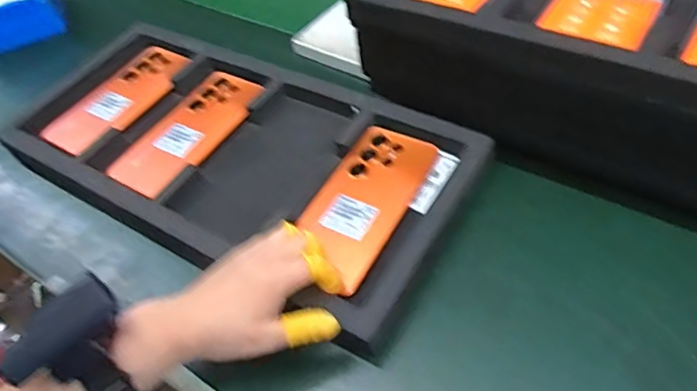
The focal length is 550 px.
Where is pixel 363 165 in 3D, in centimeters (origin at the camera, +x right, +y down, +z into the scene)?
(1.5, -2.8, 50.9)

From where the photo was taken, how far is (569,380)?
0.388 meters

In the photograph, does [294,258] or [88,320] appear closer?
[88,320]

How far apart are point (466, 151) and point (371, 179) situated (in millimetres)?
89

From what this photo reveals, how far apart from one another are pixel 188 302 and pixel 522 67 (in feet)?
1.004

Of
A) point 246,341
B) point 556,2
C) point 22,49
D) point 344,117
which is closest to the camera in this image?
point 246,341

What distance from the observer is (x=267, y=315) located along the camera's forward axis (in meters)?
0.388

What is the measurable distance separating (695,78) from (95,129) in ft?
1.824

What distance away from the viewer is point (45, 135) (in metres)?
0.607

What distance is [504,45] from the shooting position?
41.4cm

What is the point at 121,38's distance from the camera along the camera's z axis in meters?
0.696

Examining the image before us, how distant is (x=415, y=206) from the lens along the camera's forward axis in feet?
1.582

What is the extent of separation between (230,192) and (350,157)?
0.382 ft

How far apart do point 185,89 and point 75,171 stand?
148 millimetres

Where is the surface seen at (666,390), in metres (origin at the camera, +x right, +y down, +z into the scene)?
(0.213, 0.130, 0.366)

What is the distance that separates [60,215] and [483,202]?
1.364 ft

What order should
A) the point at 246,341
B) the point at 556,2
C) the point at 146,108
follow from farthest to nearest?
the point at 146,108
the point at 556,2
the point at 246,341

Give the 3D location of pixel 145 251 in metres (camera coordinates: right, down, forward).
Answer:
(-0.187, 0.051, 0.521)

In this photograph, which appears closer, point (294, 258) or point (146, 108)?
point (294, 258)

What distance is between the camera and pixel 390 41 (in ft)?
1.555

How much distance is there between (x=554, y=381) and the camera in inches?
15.35

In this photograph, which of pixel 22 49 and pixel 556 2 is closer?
pixel 556 2

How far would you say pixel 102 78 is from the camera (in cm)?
65.2
